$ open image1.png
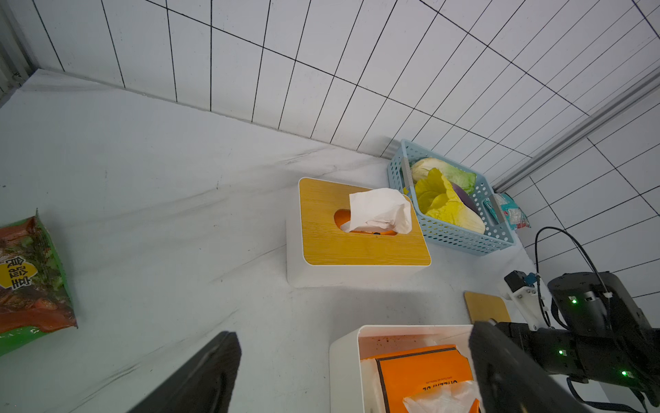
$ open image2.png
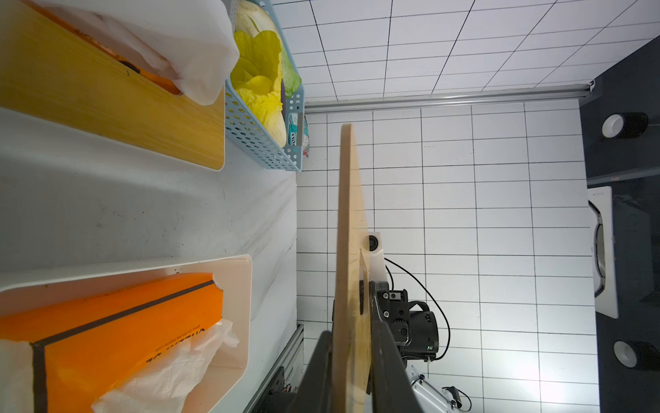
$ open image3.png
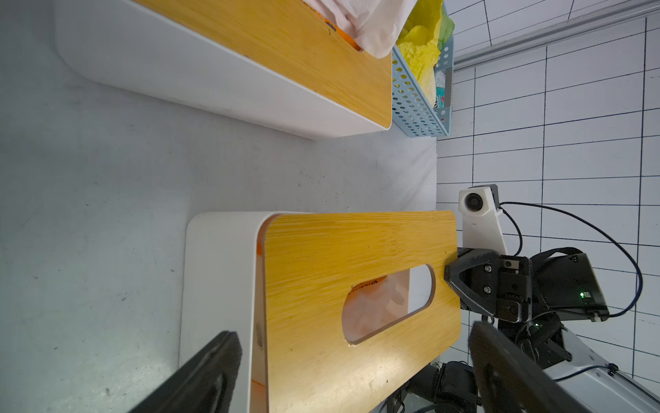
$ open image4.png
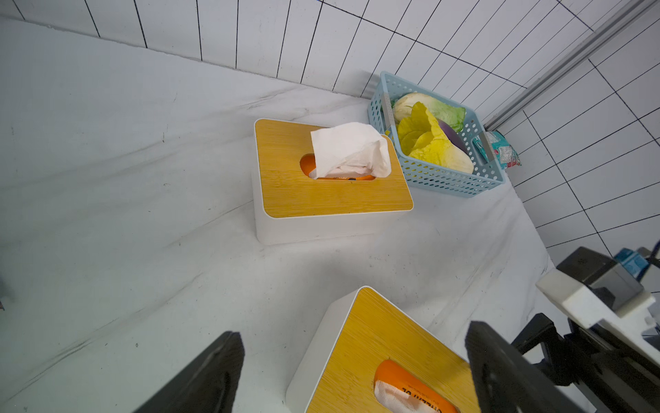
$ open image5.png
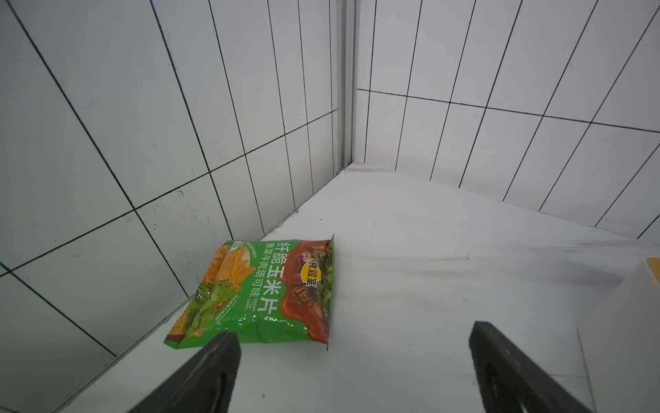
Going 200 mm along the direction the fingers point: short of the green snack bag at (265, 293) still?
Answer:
nope
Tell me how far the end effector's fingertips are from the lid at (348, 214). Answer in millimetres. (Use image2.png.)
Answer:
48
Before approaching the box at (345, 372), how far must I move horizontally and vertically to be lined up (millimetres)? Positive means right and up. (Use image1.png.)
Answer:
(4, -193)
